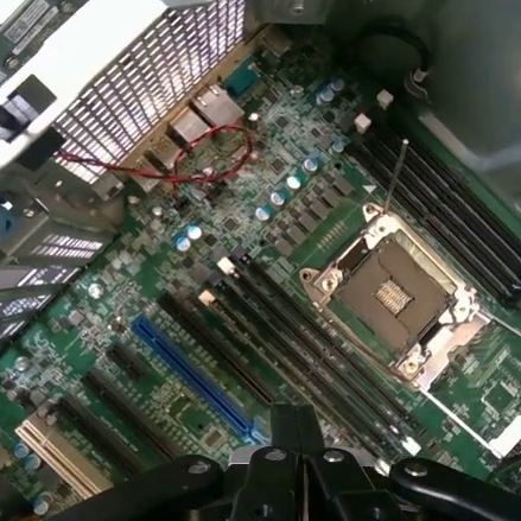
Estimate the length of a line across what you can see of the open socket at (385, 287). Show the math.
Physical size ≈ 8.7 cm
Opposite edges: (343, 249), (452, 349)
Size in pixels = √((452 - 343)² + (349 - 249)²) = 148 px
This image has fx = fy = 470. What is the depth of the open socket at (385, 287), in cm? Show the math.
Depth = focal length · physical size / size in pixels = 470 · 8.7 / 148 = 27.6 cm
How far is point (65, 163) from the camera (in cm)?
19.5
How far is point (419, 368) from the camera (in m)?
0.277
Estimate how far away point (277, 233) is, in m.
0.281
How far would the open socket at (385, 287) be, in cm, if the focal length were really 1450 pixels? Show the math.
Depth = focal length · physical size / size in pixels = 1450 · 8.7 / 148 = 85.2 cm
